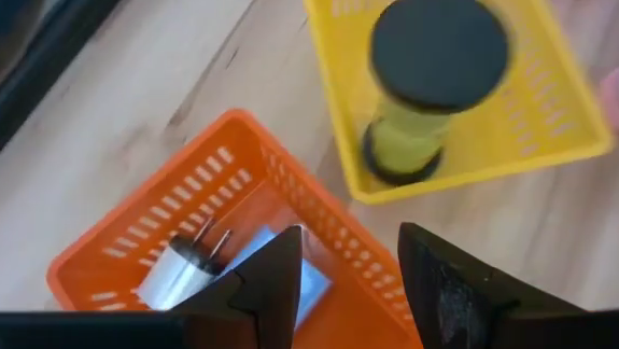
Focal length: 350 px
The range from the camera to pixel (284, 142) is 22.0 centimetres.
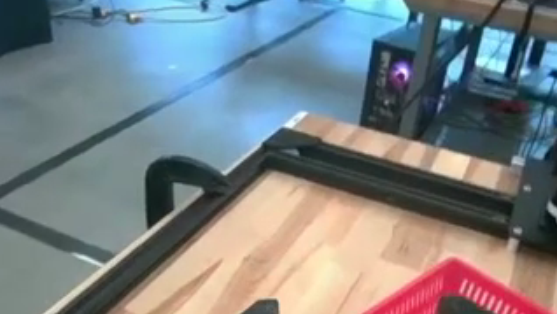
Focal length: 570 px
The range from the camera to pixel (191, 195) is 65.5 centimetres.
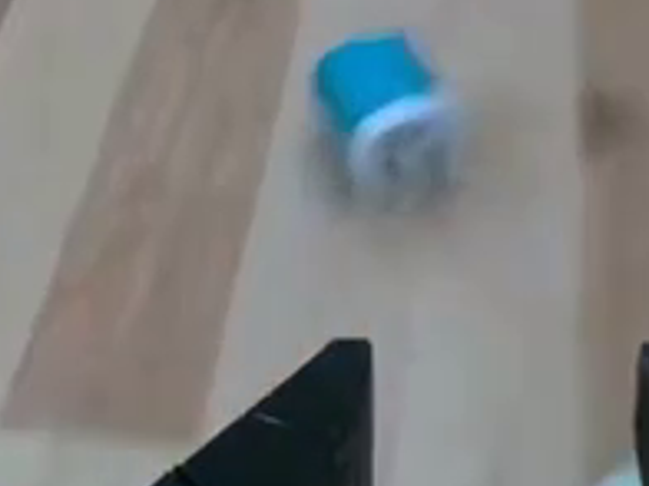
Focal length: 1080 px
The range from the camera to pixel (405, 335) is 26.5 centimetres.
